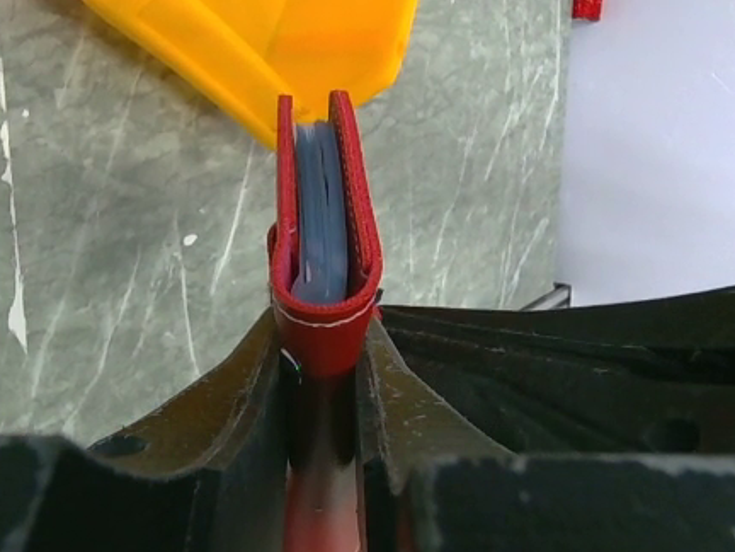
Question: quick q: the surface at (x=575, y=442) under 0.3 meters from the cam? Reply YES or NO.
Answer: YES

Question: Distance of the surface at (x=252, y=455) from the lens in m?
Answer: The surface at (x=252, y=455) lies at roughly 0.079 meters from the camera.

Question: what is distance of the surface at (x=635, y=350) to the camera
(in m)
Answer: In camera coordinates, the surface at (x=635, y=350) has a depth of 0.131 meters.

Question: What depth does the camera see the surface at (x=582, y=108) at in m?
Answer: The range from the camera to the surface at (x=582, y=108) is 0.738 meters.

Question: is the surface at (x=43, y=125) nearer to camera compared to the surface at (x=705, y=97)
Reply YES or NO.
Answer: YES

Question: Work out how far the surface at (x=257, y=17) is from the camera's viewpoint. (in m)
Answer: The camera depth at the surface at (x=257, y=17) is 0.329 meters.

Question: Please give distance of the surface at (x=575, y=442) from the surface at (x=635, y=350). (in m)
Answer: A string stretched from the surface at (x=575, y=442) to the surface at (x=635, y=350) would measure 0.021 meters.

